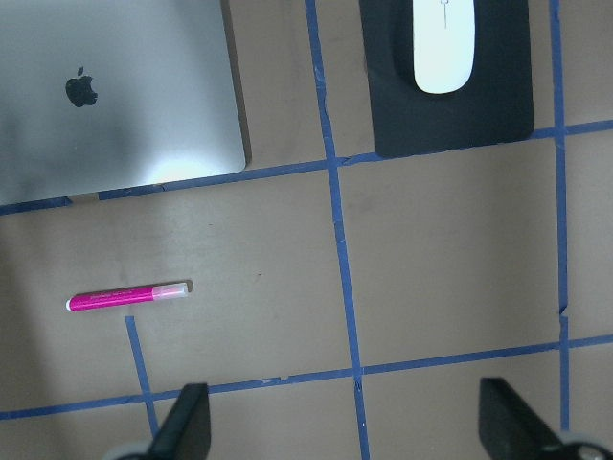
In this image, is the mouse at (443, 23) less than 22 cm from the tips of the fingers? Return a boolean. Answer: false
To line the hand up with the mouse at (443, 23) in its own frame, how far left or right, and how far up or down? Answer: right 11.3 cm and up 22.0 cm
